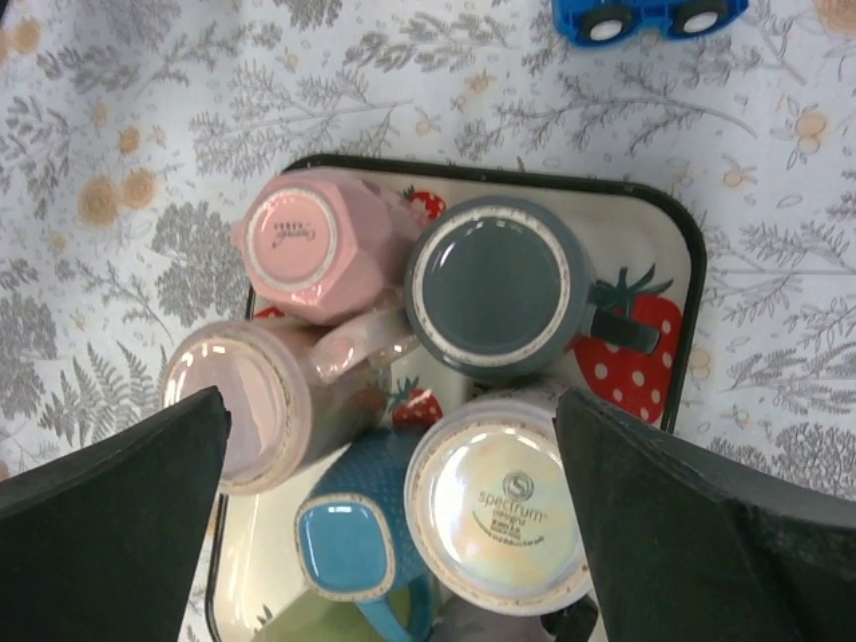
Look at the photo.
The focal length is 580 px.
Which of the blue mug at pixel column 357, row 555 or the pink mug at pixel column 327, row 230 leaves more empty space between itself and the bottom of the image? The pink mug.
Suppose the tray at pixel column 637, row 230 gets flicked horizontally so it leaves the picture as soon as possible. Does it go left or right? Right.
